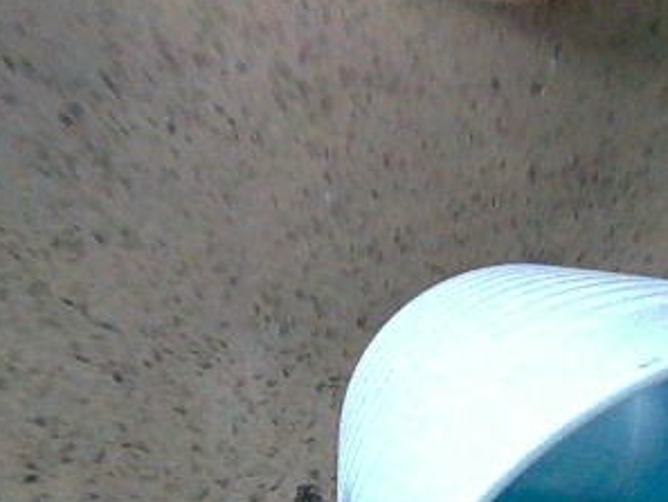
**Question:** Looking at this photo, what's the depth of point 82,37?
**Answer:** 19.8 cm

**Question:** depth of point 140,341
**Answer:** 19.3 cm

**Question:** Can you tell how far point 50,278 is from the camera?
**Answer:** 19.0 cm

**Question:** What's the distance from my viewpoint to point 594,291?
**Answer:** 11.1 cm

